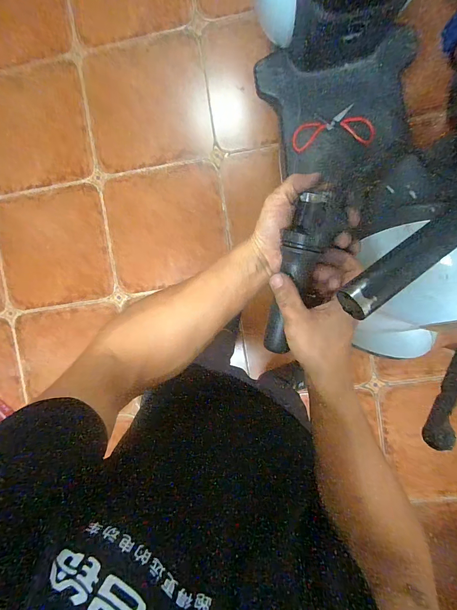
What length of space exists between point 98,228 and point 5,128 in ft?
1.860

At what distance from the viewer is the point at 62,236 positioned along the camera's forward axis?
1.308 meters

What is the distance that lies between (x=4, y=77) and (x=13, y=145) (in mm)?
265

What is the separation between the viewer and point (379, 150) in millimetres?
839

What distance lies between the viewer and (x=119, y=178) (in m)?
1.241

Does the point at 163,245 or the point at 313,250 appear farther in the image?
the point at 163,245

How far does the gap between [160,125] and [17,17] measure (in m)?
0.729

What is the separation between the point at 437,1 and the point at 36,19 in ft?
4.867

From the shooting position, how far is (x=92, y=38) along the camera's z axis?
1.238 meters

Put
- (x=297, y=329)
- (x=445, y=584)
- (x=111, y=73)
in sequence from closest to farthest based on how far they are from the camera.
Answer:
(x=297, y=329)
(x=111, y=73)
(x=445, y=584)

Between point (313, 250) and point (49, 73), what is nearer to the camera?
point (313, 250)

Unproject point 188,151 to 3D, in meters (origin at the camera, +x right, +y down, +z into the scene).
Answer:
(-0.156, -0.594, 1.234)

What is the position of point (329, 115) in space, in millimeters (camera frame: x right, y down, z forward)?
(276, -518, 872)

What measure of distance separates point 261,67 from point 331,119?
0.241 metres

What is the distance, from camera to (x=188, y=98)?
4.000 feet

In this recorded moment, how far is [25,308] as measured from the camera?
4.423 ft

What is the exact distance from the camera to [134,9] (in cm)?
119.2

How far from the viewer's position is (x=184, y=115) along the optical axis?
122.4cm

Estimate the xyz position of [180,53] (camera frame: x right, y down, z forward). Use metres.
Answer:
(-0.180, -0.950, 1.202)

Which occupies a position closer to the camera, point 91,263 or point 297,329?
point 297,329

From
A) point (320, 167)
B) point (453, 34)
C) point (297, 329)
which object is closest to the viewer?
point (297, 329)

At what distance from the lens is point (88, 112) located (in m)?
1.262

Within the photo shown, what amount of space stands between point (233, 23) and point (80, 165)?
2.564 ft
